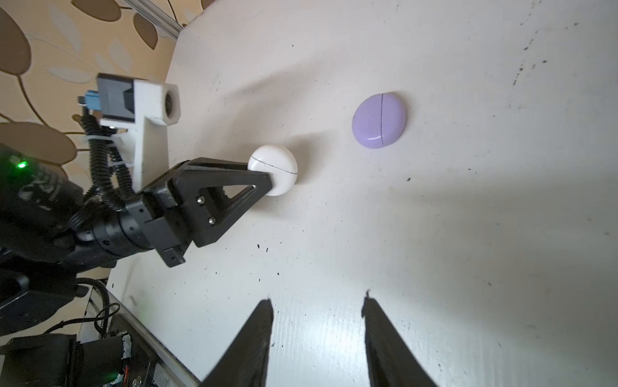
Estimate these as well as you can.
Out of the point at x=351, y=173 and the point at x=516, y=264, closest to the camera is the point at x=516, y=264.
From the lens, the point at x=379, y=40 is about 24.0 centimeters away.
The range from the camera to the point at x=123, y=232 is 19.3 centimeters.
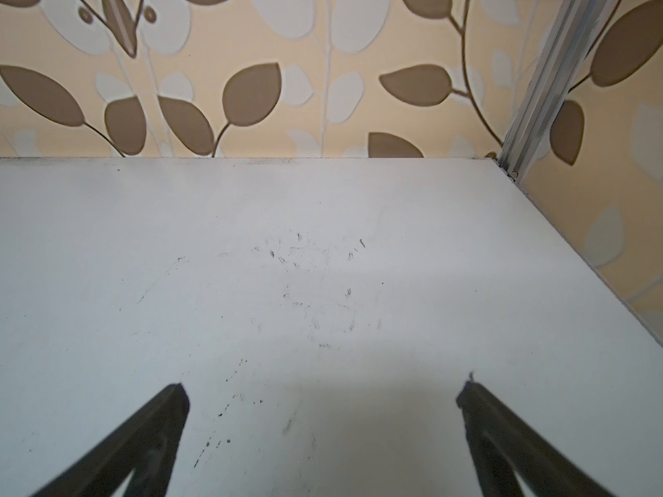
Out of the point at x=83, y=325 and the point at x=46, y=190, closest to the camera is the point at x=83, y=325.
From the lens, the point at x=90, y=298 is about 25.2 centimeters away.
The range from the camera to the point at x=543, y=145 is 44.2 centimeters.
